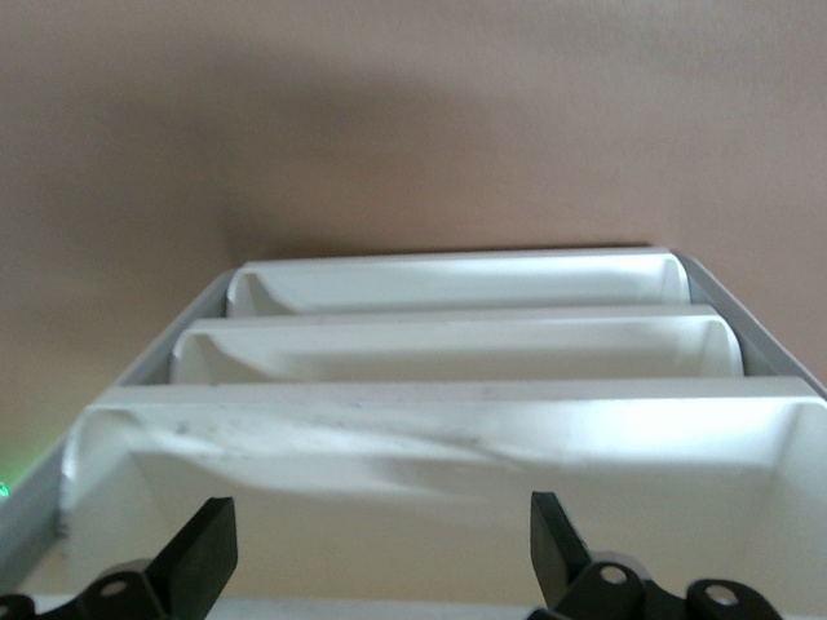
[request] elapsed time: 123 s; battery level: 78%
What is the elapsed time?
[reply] The elapsed time is 123 s.
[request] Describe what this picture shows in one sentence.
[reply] A robot gripper's two dark fingers are in front of a rack of empty white bins or drawers with grey sides, against a brownish surface.
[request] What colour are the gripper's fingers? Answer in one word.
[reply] Black
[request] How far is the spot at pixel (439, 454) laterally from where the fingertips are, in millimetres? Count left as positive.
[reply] -18
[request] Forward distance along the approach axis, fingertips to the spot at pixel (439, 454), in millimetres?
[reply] 14
